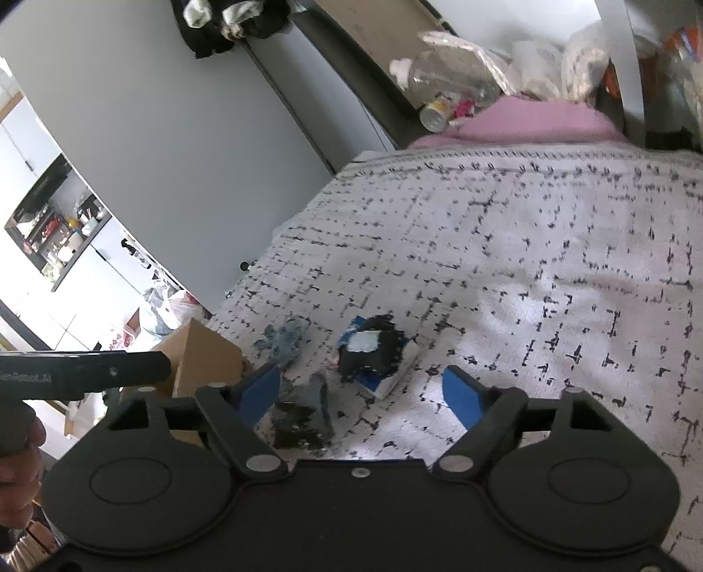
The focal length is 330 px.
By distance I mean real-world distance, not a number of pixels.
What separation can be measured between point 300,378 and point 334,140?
135.1cm

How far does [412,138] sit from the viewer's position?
2.060ft

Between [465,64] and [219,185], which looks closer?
[465,64]

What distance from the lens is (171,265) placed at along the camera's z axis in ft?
4.03

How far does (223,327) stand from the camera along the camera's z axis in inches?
17.89

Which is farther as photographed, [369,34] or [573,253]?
[369,34]

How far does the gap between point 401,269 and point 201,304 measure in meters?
1.28

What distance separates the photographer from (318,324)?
1.192ft

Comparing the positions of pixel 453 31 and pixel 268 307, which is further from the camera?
pixel 453 31

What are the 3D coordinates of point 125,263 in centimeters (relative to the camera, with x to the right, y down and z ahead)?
(-177.1, -19.9, 200.2)

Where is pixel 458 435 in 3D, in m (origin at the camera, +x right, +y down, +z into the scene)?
(0.063, 0.095, 0.194)

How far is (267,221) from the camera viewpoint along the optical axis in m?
1.48

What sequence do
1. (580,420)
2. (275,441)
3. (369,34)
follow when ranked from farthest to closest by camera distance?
(369,34)
(275,441)
(580,420)

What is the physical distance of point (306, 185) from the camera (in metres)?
1.57

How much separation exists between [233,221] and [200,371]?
123.0 cm

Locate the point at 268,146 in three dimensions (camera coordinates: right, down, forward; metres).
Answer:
(-0.432, -0.671, 1.387)

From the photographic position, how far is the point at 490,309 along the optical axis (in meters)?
0.25

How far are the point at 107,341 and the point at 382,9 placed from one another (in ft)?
8.39

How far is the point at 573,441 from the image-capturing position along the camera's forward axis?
0.06m

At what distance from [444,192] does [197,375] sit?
0.34 m

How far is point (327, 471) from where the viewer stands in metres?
0.06

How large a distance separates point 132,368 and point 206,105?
4.635ft

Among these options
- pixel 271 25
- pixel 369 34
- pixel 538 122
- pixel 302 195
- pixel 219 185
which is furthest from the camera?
pixel 302 195
